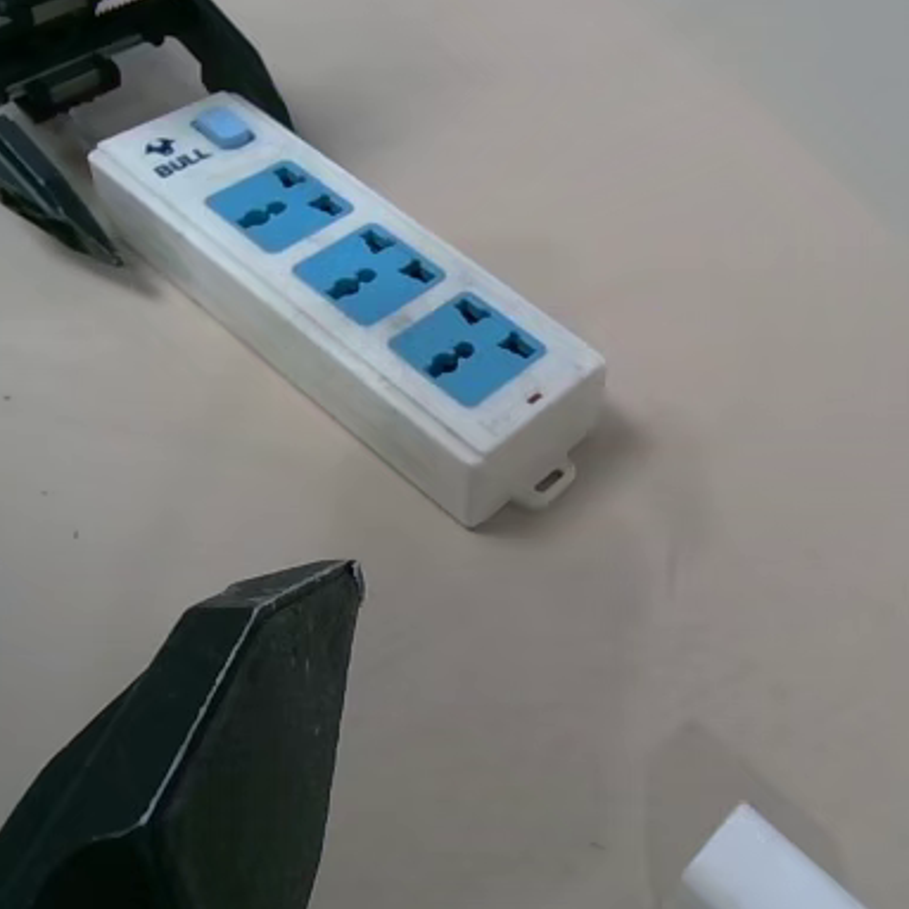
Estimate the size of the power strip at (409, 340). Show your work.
True size ≈ 17.5 cm
Edge pixels: (145, 124), (573, 474)
Apparent size = sqrt((573 - 145)^2 + (474 - 124)^2) = 553 px
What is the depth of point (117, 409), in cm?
26.8
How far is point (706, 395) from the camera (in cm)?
30.5
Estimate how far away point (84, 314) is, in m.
0.29
